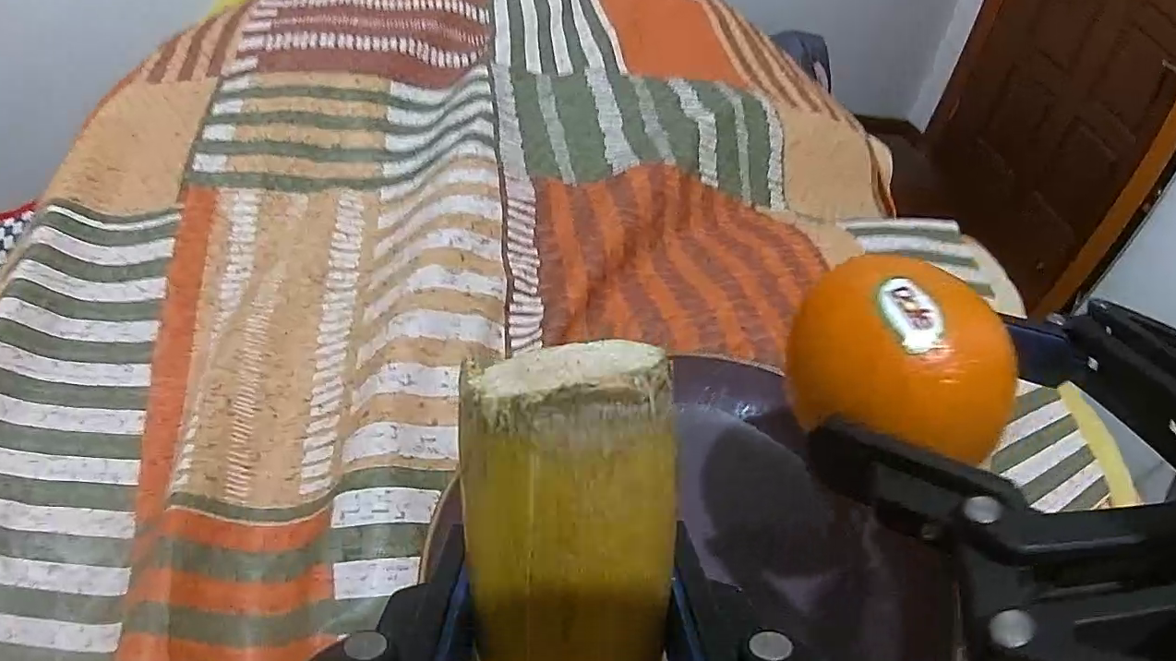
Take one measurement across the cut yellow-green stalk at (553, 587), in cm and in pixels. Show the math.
Actual size ≈ 3.4 cm
Edges: (470, 587), (670, 587)
Size in the image = 670 − 470 = 200 px
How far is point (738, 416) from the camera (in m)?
0.219
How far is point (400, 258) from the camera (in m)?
0.249
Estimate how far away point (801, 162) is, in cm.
38.5
